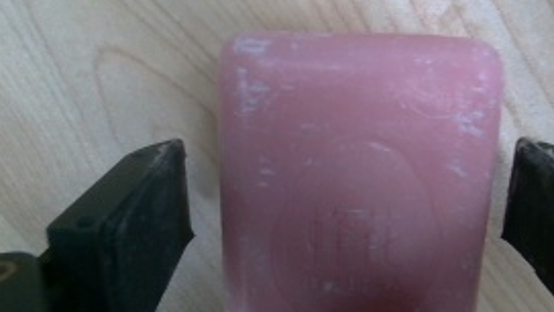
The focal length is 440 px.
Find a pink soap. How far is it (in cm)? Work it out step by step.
Position in the image: (357, 119)
Endpoints: (223, 215), (487, 215)
Size in pixels = 487 - 223 = 264 px
True size ≈ 4.2 cm
Depth = focal length · true size / size in pixels = 440 · 4.2 / 264 = 7.0 cm
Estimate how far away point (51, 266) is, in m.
0.063
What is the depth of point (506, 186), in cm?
10.5
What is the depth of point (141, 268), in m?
0.070
